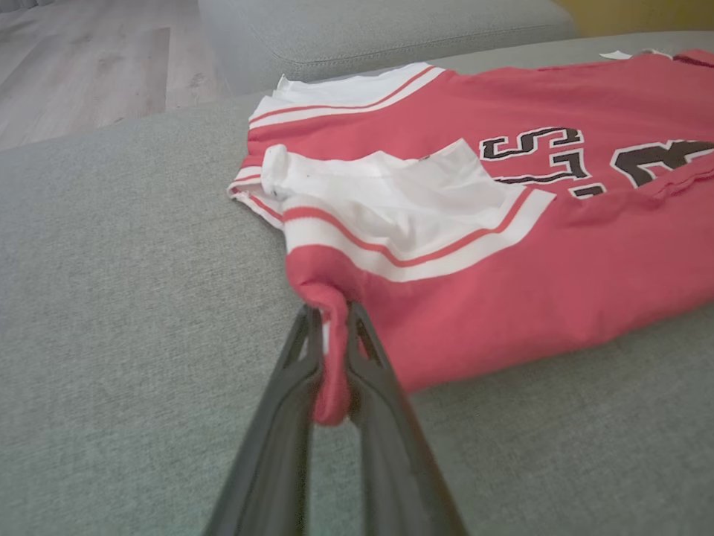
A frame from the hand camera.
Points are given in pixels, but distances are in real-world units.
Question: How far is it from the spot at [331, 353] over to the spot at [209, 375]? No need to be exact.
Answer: 8cm

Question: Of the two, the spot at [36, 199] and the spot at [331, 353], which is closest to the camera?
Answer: the spot at [331, 353]

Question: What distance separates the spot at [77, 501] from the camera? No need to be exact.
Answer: 11cm

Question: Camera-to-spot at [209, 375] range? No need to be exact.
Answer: 14cm

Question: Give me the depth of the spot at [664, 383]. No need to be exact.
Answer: 14cm

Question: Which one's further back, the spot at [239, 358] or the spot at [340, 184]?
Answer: the spot at [340, 184]

